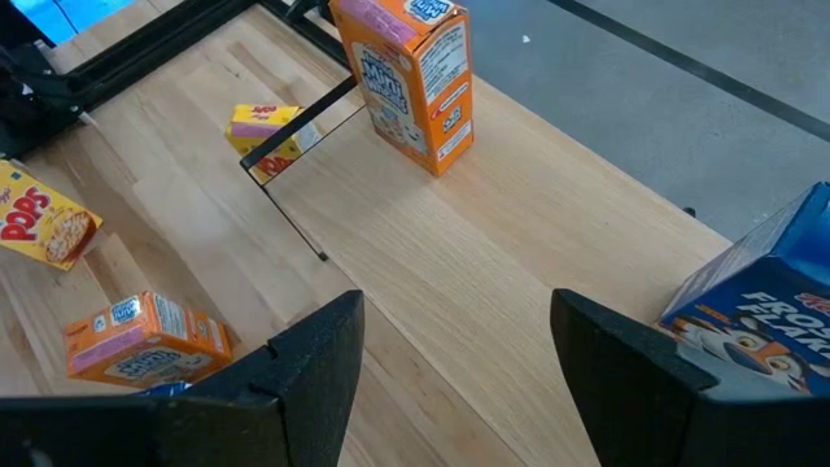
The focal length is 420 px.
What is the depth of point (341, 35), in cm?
26.1
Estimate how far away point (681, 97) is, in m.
1.570
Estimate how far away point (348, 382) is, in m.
0.090
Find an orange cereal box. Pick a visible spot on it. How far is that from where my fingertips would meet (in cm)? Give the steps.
Where the fingertips would meet: pixel (463, 306), depth ≈ 10.9 cm
Orange cereal box: pixel (402, 83), depth ≈ 24.7 cm
Ahead = object depth - fingertip depth = 24.7 - 10.9 = 13.8 cm
Right of the fingertips ≈ -2.3 cm
Down from the fingertips ≈ -10.7 cm
Distance = sqrt(ahead^2 + right^2 + down^2) = sqrt(13.8^2 + (-2.3)^2 + (-10.7)^2) = 17.6 cm
